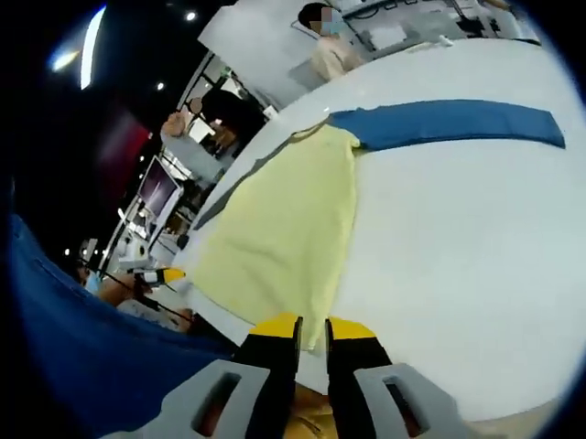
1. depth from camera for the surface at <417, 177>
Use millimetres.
166
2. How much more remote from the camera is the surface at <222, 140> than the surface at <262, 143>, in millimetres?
1381
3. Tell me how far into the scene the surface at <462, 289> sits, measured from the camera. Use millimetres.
91
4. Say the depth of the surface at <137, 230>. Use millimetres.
3918
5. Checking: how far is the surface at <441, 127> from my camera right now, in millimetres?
171
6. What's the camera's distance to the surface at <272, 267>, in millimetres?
229
